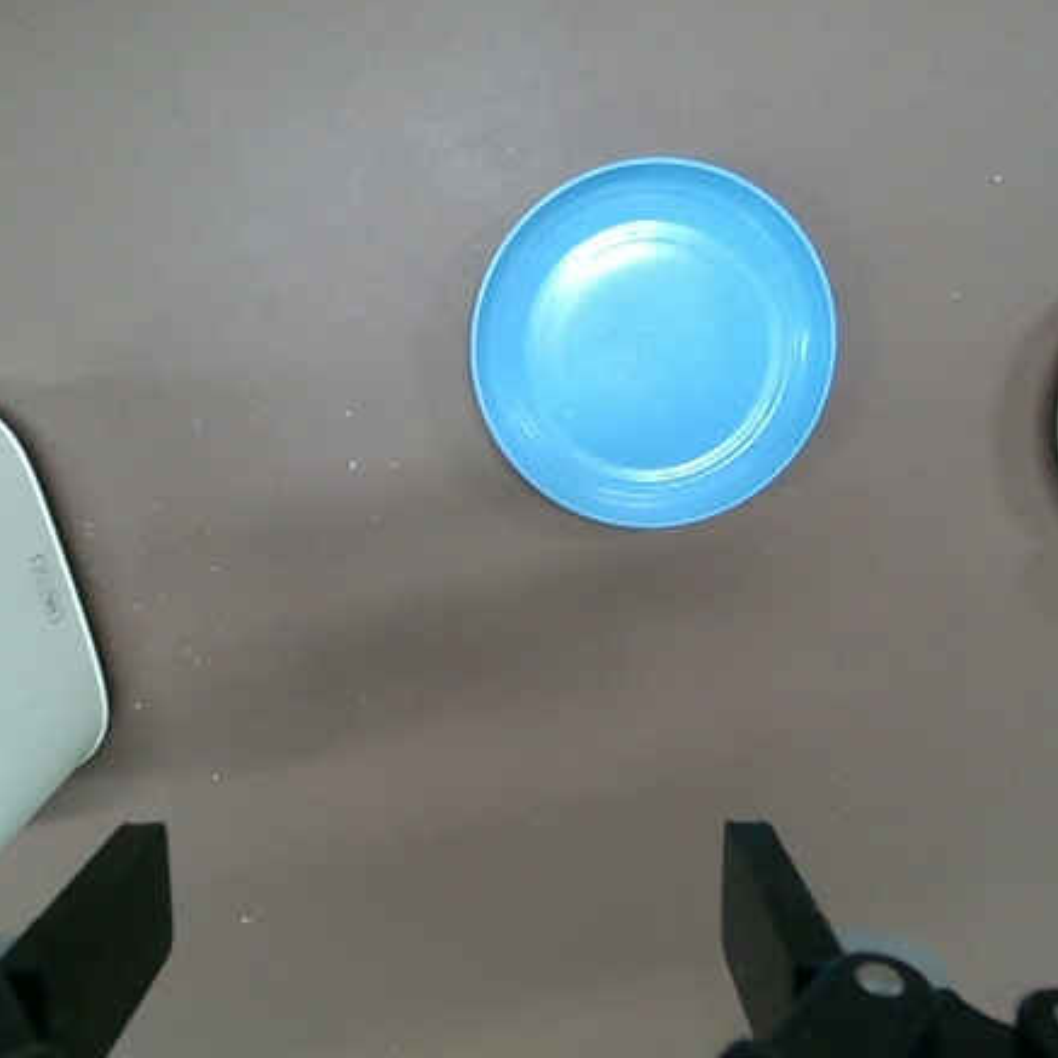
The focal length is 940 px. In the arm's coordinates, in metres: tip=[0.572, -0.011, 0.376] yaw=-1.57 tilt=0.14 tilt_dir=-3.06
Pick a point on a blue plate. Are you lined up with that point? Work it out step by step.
Blue plate: pixel (654, 313)
Spot straight below the gripper: (482, 445)
Gap right in the image ≈ 0.097 m
Gap up in the image ≈ 0.073 m
Image right, in the arm's axes = (cos(yaw), sin(yaw)) = (cos(-1.57), sin(-1.57)) = (0.001, -1.000)
Image up, in the arm's axes = (-sin(yaw), cos(yaw)) = (1.000, 0.001)
Move = gap right · image right + gap up · image up = 0.097 · (0.001, -1.000) + 0.073 · (1.000, 0.001) = (0.073, -0.097) m
Target = tip + move = (0.572, -0.011) + (0.073, -0.097) = (0.645, -0.108) m
Length of the move = √(0.073² + (-0.097)²) = 0.121 m
Lined up (within 0.02 m)? 0.121 ≥ 0.02, so no
